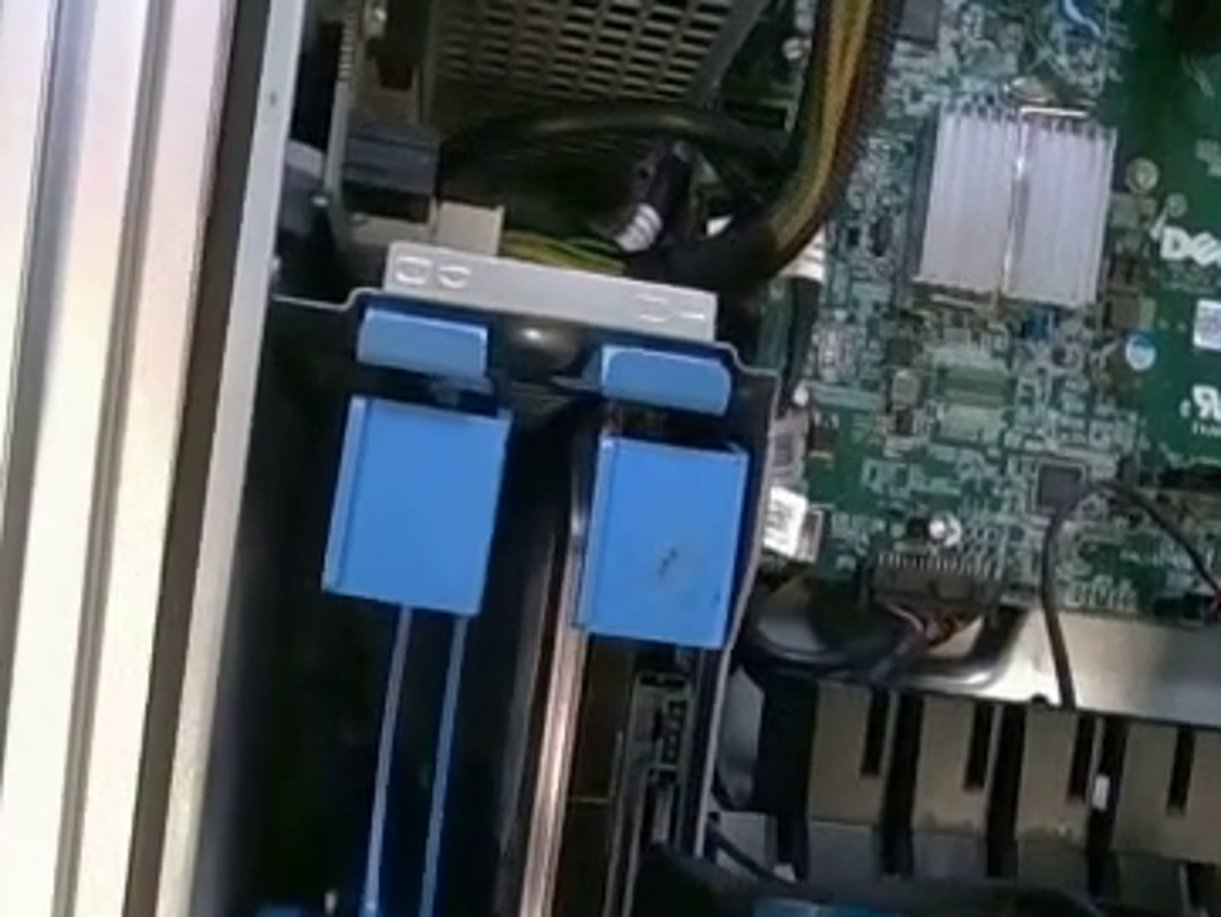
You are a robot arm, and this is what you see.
Q1. Does the finned silver heatsink located at x=1019, y=187 stretch wider than 10cm?
A) No
B) Yes
A1. A)

Q2. How far away does the finned silver heatsink located at x=1019, y=187 sit from the point where this was shot?
A) 65cm
B) 31cm
C) 135cm
A2. B)

